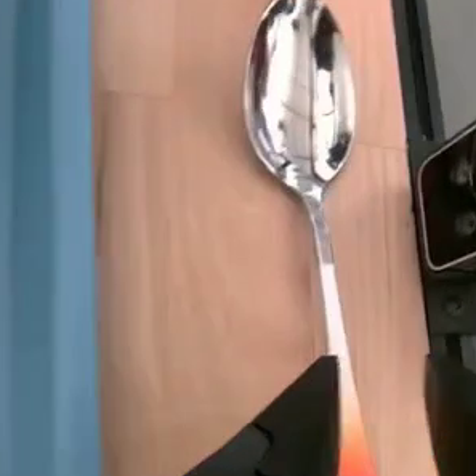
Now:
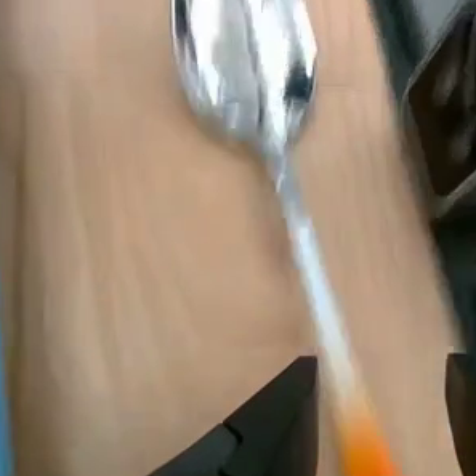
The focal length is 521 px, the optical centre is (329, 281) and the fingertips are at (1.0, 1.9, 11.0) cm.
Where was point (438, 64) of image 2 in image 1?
[453, 155]
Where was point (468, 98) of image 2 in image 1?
out of view
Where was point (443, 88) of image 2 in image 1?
[456, 175]
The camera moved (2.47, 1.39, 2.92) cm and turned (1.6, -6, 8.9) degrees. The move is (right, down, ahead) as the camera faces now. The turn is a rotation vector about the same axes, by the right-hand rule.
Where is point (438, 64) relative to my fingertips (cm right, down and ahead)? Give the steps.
Match in image 1: (453, 155)
Lens distortion: small
Without the rotation = (453, 155) rotated by (-1.6, 6, -8.9) degrees = (490, 145)
Parallax in y = 145 - 64 = 81 px
Pixels from centre = 145 - 281 = -136 px
Depth = (focal length * move down - pixels from centre * move ahead) / parallax = (521 * 1.39 - (-136) * 2.92) / 81 = (724.19 - (-397.12)) / 81 = 1121.31 / 81 = 13.8 cm
Right of the camera = (x - centre x) * depth / focal length = (438 - 329) * 13.8 / 521 = 2.9 cm
Down from the camera = (y - centre y) * depth / focal length = (64 - 281) * 13.8 / 521 = -5.7 cm
From the fingertips = (right, down, depth) - fingertips = (2.9, -5.7, 13.8) - (1.0, 1.9, 11.0) = (1.9, -7.6, 2.8) cm
Between the fingers? no
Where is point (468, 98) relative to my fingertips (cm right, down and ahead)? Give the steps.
Match in image 1: out of view, so can't triangulate
Depth: about 12.9 cm
Right of the camera = (x - centre x) * depth / focal length = (468 - 329) * 12.9 / 521 = 3.4 cm
Down from the camera = (y - centre y) * depth / focal length = (98 - 281) * 12.9 / 521 = -4.5 cm
From the fingertips = (right, down, depth) - fingertips = (3.4, -4.5, 12.9) - (1.0, 1.9, 11.0) = (2.4, -6.4, 1.9) cm
Between the fingers? no
